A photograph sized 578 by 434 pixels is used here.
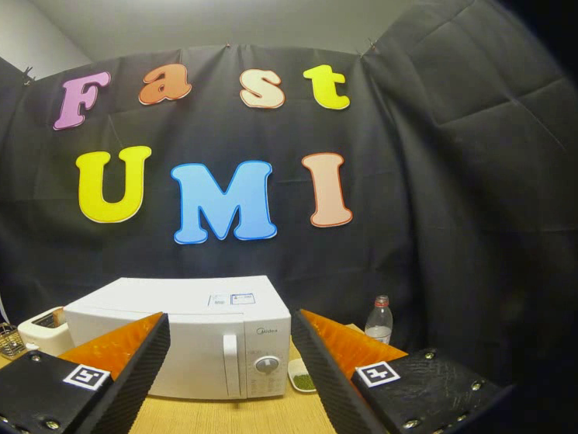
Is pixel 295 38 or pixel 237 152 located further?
pixel 295 38

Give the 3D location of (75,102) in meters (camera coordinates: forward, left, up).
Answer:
(0.688, 0.872, 0.580)

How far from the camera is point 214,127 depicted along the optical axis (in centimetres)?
82.7

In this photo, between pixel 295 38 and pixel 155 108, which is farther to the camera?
pixel 295 38

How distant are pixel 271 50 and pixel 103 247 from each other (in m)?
1.176

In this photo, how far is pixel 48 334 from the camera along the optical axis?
270 mm

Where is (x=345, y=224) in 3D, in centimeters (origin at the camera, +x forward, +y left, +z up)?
(87.9, -20.1, -3.1)

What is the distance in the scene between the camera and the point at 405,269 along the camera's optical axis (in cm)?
85.8

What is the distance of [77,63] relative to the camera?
1298 millimetres

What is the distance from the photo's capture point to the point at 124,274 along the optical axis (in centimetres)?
70.9

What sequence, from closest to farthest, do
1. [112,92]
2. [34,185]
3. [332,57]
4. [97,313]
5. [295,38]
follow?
[97,313]
[34,185]
[112,92]
[332,57]
[295,38]

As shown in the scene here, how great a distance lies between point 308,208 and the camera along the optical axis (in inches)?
33.98

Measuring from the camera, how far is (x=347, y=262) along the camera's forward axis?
2.812 ft

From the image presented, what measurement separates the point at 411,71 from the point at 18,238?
1.710m

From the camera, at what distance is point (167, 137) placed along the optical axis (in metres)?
0.791

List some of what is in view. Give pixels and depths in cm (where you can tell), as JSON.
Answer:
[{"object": "white microwave", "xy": [195, 337], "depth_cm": 32.5}, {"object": "small wire rack", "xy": [6, 341]}, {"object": "wooden table", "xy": [226, 430]}, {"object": "clear bottle", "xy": [379, 320]}, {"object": "white toaster", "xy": [44, 329], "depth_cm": 27.7}]

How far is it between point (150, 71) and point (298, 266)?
1.088 metres

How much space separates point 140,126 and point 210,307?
0.806m
